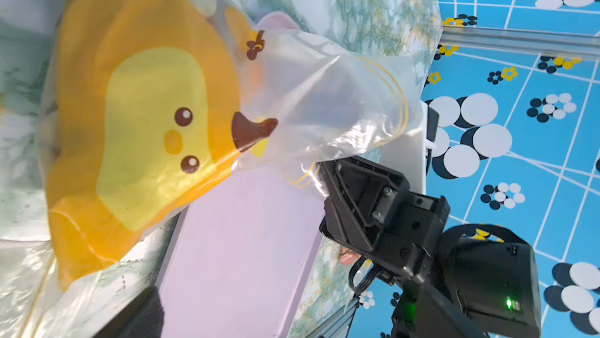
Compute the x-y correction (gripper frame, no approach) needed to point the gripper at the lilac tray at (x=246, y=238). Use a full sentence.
It's 4.0 centimeters to the left and 13.7 centimeters down in the gripper's frame.
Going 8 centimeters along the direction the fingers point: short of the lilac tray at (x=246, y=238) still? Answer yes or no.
yes
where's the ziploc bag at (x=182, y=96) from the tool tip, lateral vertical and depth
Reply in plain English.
Estimate: 4.3 centimeters to the left, 5.0 centimeters up and 5.2 centimeters forward.
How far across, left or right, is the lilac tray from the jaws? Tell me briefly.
Roughly 4.0 centimeters to the left for the lilac tray.
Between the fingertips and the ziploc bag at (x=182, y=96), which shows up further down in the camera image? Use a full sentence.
In the camera image, the fingertips appear further down.
